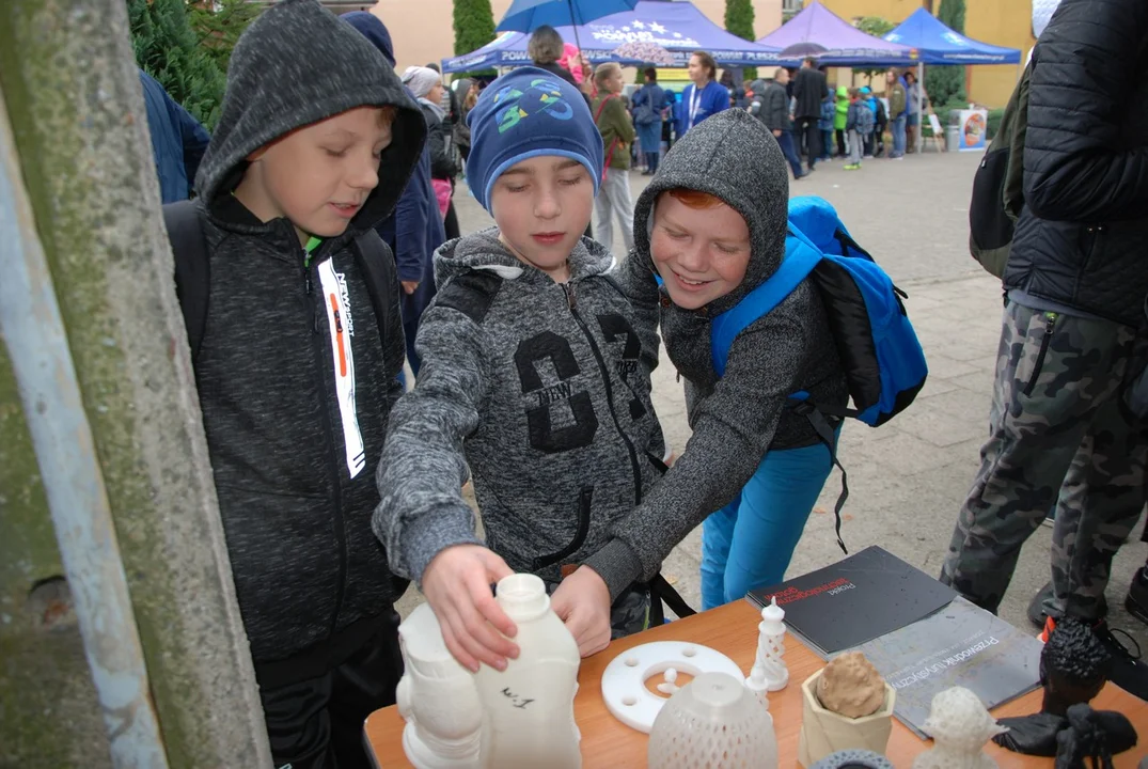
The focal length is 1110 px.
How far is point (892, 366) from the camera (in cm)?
161.6
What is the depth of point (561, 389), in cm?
138.4
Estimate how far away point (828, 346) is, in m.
1.581
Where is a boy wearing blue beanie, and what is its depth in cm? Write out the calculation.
Location: (521, 389)
Edges: (503, 664), (539, 73)
Apparent span = sqrt((539 - 503)**2 + (664 - 73)**2) = 592 px
True span ~ 73.6 cm
Distance = focal length * true span / apparent span = 1110 * 73.6 / 592 = 138.0 cm
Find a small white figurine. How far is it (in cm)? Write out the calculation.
Location: (770, 648)
Edges: (770, 690), (771, 598)
Apparent span = sqrt((771 - 770)**2 + (690 - 598)**2) = 92 px
True span ~ 9.7 cm
Distance = focal length * true span / apparent span = 1110 * 9.7 / 92 = 117.0 cm
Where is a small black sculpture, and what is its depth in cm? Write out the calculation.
Location: (1060, 687)
Edges: (1023, 753), (1090, 628)
Apparent span = sqrt((1090 - 1023)**2 + (753 - 628)**2) = 142 px
True span ~ 13.4 cm
Distance = focal length * true span / apparent span = 1110 * 13.4 / 142 = 104.7 cm
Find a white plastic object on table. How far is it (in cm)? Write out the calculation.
Location: (651, 663)
Edges: (602, 699), (720, 652)
Apparent span = sqrt((720 - 602)**2 + (699 - 652)**2) = 127 px
True span ~ 13.6 cm
Distance = focal length * true span / apparent span = 1110 * 13.6 / 127 = 118.9 cm
